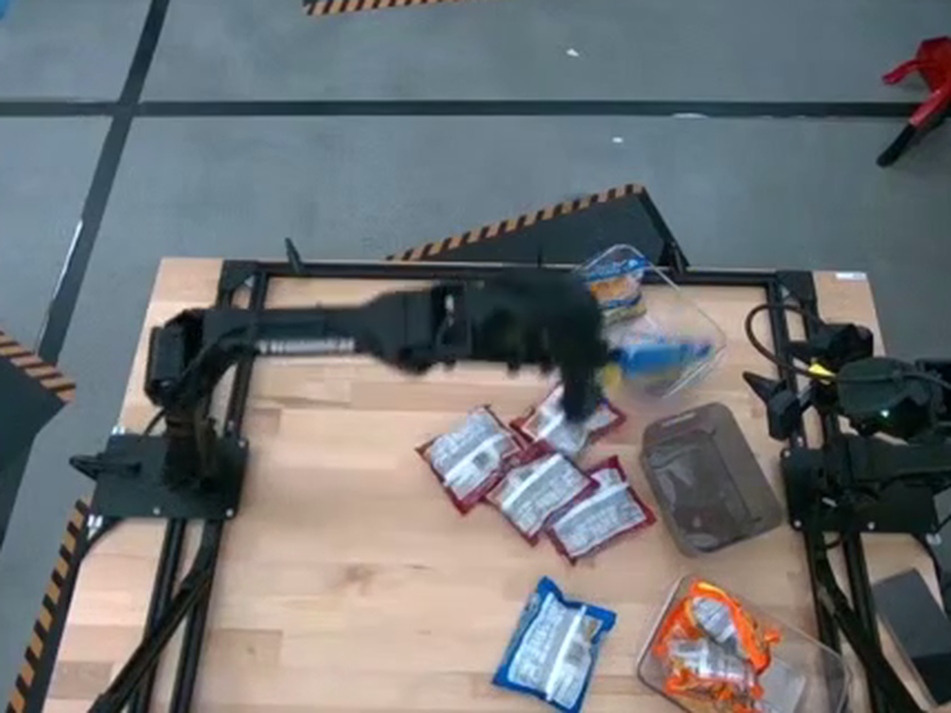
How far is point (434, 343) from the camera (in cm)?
66.9
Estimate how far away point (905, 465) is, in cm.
89.6
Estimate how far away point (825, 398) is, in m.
0.813
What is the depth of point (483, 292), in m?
0.657
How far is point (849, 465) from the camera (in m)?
0.912
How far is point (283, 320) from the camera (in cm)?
66.9
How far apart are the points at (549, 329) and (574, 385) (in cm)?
6.2
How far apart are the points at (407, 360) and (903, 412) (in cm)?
49.5
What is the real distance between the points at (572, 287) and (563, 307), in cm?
2.2
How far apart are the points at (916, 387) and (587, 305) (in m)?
0.330
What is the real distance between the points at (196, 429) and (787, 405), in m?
0.680
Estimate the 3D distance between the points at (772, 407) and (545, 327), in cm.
28.1
